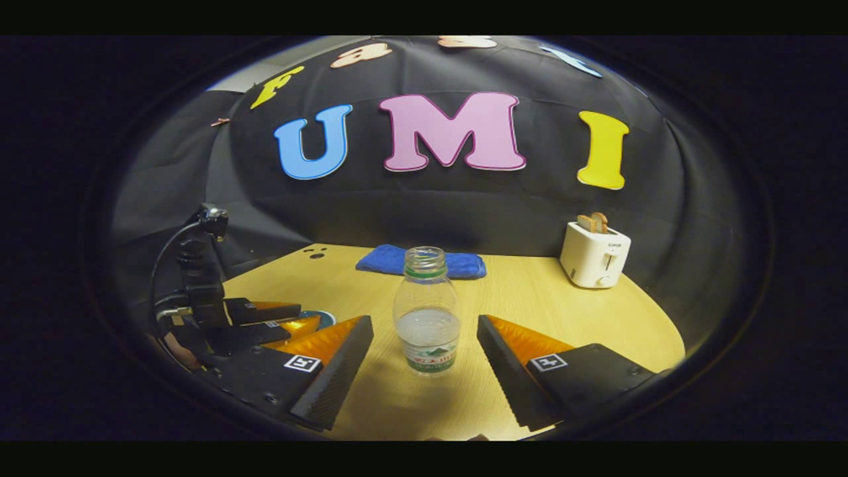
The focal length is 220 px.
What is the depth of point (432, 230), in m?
0.715
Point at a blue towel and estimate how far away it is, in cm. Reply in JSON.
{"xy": [466, 270], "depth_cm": 55.3}
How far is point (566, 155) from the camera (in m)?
0.472
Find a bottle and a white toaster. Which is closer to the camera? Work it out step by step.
Bottle: pixel (425, 297), depth ≈ 18.5 cm
White toaster: pixel (593, 256), depth ≈ 40.6 cm
Compare the depths: 18.5 < 40.6
Closer: bottle
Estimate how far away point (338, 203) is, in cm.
73.6
